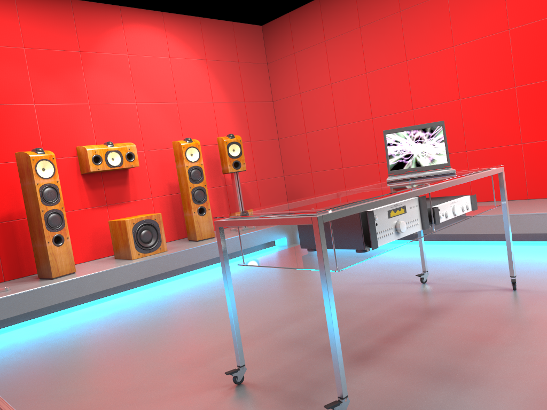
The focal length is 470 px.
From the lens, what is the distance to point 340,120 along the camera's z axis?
5.57 m

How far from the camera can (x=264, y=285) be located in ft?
11.6

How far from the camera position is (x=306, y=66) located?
5804mm

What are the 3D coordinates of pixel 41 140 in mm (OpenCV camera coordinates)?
(-2091, -586, 4277)

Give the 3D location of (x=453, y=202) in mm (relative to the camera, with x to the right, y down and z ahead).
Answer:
(849, -11, 2231)

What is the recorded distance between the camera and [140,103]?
4968 millimetres

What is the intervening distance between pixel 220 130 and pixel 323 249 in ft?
14.3

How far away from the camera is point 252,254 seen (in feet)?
16.4

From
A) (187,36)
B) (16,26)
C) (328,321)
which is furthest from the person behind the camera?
(187,36)

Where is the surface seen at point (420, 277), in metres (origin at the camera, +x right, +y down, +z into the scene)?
(0.92, 0.45, 2.95)

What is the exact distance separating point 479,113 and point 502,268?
75.4 inches

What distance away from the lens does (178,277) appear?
14.3ft

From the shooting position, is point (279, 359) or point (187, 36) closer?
point (279, 359)

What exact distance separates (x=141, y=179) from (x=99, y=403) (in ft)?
10.6

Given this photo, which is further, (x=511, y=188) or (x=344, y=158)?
(x=344, y=158)

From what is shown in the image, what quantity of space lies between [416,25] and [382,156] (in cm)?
137

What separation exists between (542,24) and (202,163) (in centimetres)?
327

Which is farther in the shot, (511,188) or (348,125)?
(348,125)

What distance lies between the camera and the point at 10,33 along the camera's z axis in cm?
414

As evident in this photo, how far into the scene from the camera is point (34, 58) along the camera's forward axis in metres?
4.27

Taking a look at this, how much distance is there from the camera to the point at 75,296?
364 cm

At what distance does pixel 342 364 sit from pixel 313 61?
187 inches

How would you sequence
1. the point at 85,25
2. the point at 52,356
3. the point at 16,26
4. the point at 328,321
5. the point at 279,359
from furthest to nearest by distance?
1. the point at 85,25
2. the point at 16,26
3. the point at 52,356
4. the point at 279,359
5. the point at 328,321
